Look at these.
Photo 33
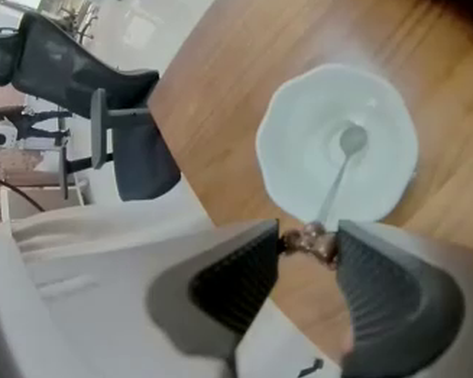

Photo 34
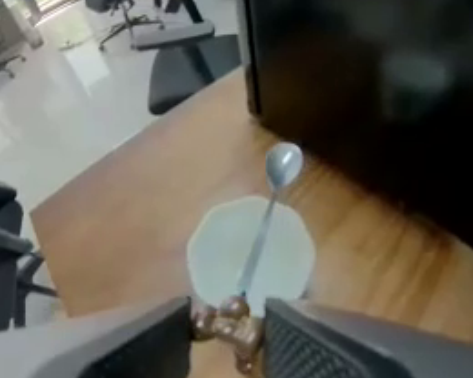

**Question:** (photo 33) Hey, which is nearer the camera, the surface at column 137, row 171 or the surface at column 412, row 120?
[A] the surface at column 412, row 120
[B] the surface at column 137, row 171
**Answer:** A

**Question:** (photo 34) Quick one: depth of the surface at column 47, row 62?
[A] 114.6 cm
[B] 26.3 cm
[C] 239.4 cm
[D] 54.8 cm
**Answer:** C

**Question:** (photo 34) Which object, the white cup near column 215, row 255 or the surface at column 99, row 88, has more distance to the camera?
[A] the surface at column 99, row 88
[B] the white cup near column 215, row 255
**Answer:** A

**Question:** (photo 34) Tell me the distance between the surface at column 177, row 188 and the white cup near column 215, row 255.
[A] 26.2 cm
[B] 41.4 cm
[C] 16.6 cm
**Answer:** C

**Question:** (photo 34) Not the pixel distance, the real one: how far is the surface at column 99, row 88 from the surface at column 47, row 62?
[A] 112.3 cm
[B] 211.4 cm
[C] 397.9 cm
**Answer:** A

